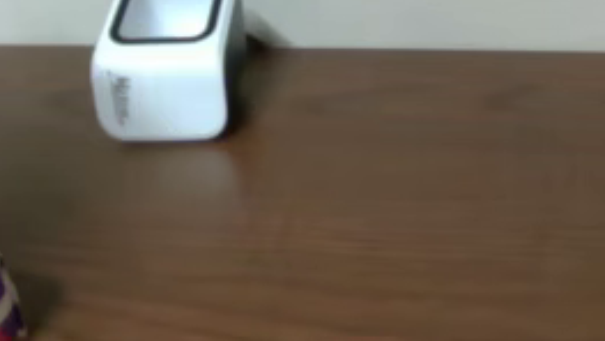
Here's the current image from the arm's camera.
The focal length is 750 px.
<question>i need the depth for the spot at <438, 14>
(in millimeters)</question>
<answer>That's 587 millimeters.</answer>
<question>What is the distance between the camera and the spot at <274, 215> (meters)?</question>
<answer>The spot at <274, 215> sits about 0.428 meters away.</answer>
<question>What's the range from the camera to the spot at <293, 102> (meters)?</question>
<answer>Roughly 0.545 meters from the viewpoint.</answer>
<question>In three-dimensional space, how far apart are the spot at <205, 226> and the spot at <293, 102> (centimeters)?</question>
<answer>Looks like 15.1 centimeters.</answer>
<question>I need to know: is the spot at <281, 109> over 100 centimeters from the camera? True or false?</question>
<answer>False.</answer>
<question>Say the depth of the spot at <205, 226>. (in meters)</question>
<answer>I'd say 0.426 meters.</answer>
